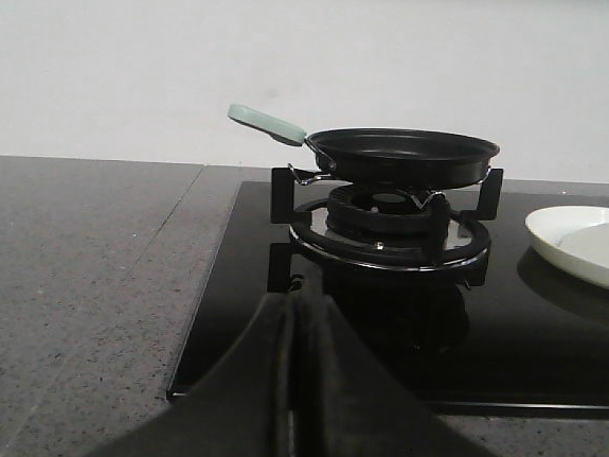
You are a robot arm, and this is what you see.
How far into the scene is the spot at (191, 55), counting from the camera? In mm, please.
670 mm.
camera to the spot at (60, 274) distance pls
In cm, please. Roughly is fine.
38 cm.
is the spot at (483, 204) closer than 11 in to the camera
Nope.
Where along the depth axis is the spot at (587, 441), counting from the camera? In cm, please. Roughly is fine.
24 cm.
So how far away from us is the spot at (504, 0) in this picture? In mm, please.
662 mm.
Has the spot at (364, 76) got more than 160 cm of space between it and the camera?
Nope.
